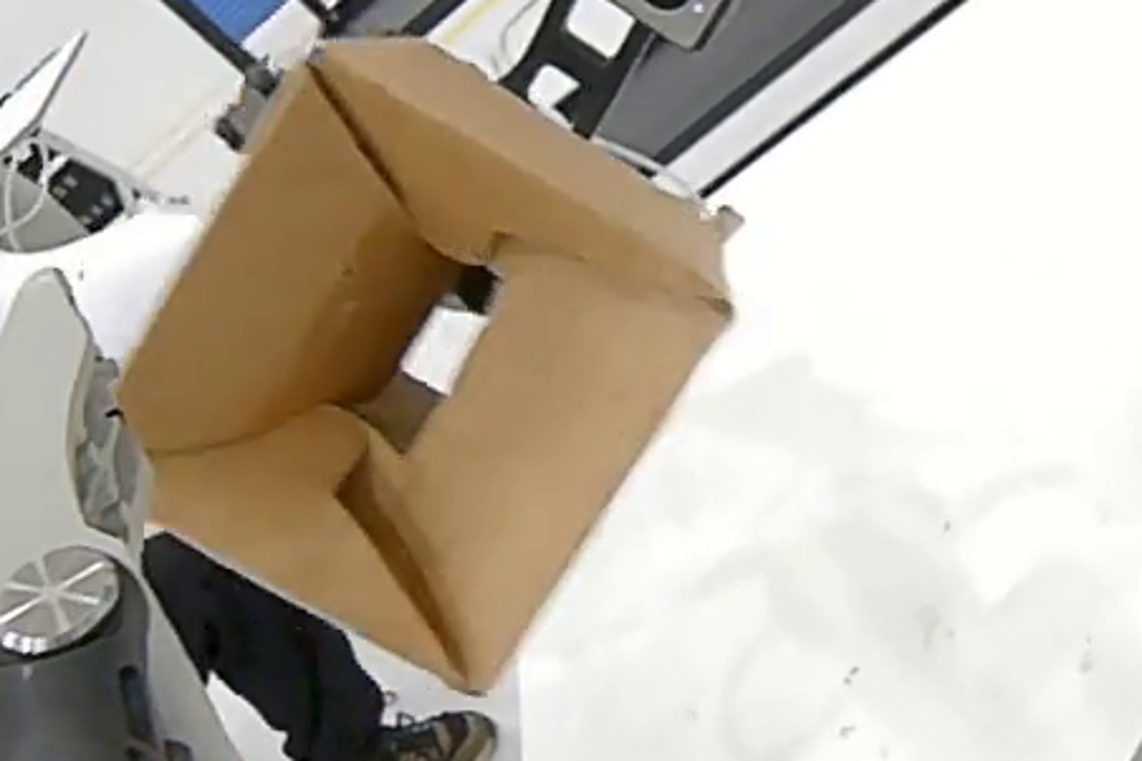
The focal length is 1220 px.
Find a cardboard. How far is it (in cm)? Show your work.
Position in the image: (423, 517)
Opposite edges: (205, 231), (627, 475)
Size in pixels = sqrt((627 - 205)**2 + (475 - 231)**2) = 487 px
True size ~ 7.8 cm
Distance = focal length * true size / size in pixels = 1220 * 7.8 / 487 = 19.5 cm
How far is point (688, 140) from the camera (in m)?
1.539
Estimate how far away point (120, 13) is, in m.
3.639
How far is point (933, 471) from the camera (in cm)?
49.5
